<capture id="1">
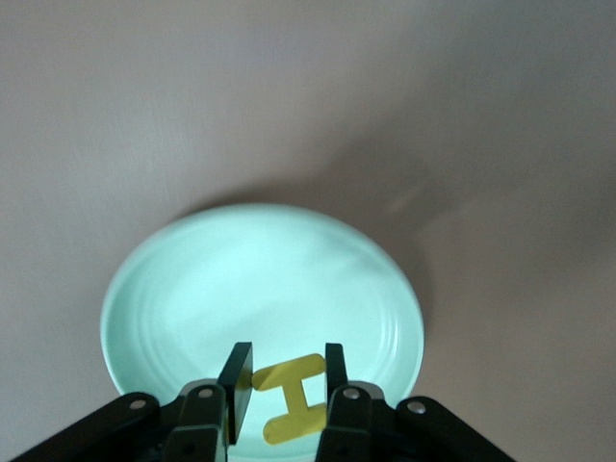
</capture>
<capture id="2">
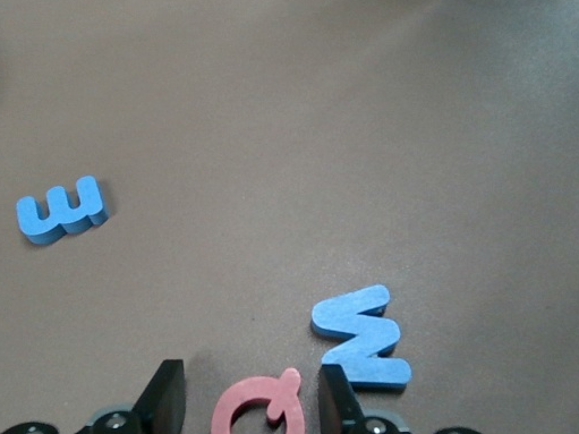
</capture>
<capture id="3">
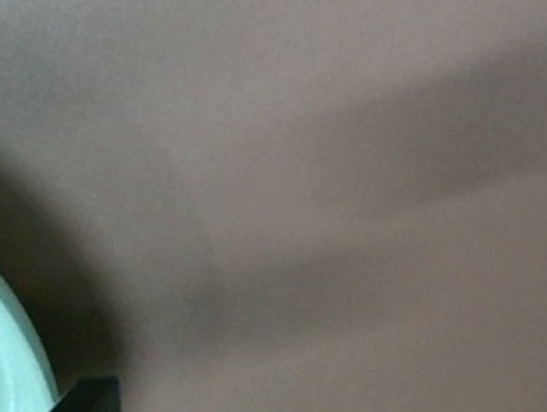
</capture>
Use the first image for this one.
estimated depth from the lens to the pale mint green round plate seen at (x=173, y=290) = 240mm
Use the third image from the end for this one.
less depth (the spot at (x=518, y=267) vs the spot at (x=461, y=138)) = the spot at (x=461, y=138)
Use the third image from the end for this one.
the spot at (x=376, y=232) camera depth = 233mm
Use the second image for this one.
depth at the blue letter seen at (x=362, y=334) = 160mm
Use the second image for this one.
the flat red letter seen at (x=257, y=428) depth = 148mm
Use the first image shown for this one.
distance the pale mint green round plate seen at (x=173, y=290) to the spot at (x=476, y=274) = 199mm
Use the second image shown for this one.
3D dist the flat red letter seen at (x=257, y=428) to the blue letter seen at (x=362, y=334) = 49mm
